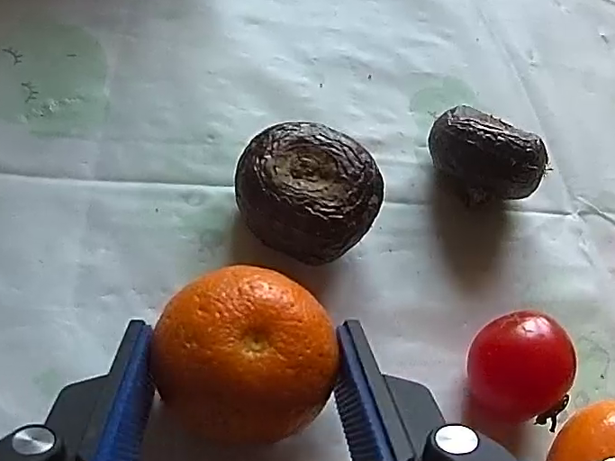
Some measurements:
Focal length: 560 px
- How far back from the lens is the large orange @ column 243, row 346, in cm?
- It's roughly 10.2 cm from the lens.
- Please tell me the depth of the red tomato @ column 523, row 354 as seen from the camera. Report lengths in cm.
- About 11.8 cm from the camera.
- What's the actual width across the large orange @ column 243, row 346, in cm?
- 3.7 cm
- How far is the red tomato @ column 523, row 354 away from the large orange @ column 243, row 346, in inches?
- roughly 2.8 in
